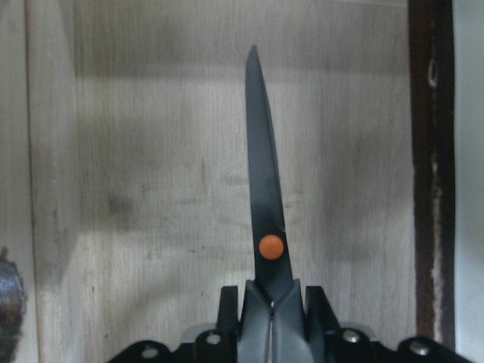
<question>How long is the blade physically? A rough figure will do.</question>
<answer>about 0.11m</answer>
